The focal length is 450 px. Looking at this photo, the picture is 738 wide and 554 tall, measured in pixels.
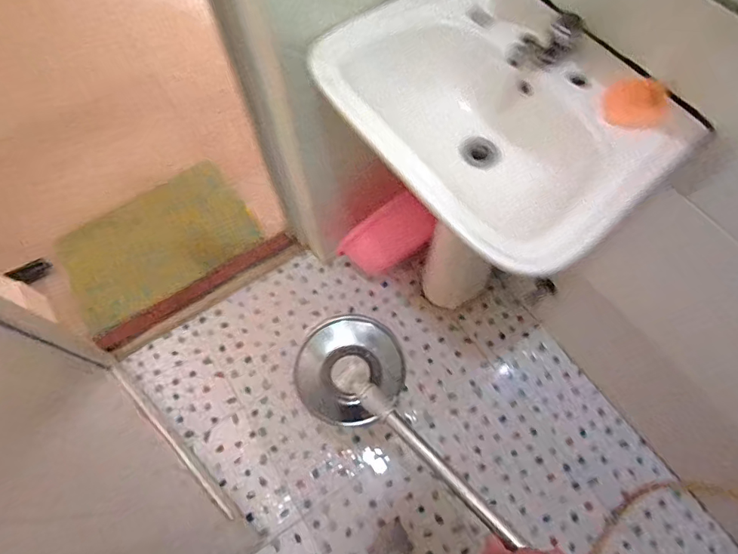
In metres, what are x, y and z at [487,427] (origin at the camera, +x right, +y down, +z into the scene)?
(0.306, 0.386, 1.166)

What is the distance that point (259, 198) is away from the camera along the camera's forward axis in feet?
4.597

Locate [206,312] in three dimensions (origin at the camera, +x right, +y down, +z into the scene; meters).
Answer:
(-0.469, 0.101, 1.301)

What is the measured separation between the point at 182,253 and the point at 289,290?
0.360 metres

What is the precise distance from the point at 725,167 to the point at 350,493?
1.003 m

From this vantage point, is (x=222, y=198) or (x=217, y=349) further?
(x=222, y=198)

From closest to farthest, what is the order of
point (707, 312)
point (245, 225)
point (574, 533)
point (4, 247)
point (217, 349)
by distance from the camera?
point (707, 312) < point (574, 533) < point (217, 349) < point (245, 225) < point (4, 247)

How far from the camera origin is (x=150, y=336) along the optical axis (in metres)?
1.276

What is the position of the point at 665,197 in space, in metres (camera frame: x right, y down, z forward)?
(0.469, -0.126, 0.697)

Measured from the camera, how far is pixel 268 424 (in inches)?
46.53

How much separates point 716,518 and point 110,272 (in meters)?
1.716

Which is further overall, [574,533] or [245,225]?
[245,225]

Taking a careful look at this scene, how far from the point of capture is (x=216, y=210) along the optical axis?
1.418m

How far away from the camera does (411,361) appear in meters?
1.228

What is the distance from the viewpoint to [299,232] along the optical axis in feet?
4.222

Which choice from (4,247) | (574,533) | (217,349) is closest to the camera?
(574,533)

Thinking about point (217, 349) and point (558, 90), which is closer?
point (558, 90)

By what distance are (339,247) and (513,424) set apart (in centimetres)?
64.4

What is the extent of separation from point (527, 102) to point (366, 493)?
3.086 ft

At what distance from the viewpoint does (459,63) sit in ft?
2.411

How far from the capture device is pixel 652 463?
1127 mm

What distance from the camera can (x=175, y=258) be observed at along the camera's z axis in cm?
136.3

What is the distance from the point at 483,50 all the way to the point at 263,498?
108.8 centimetres
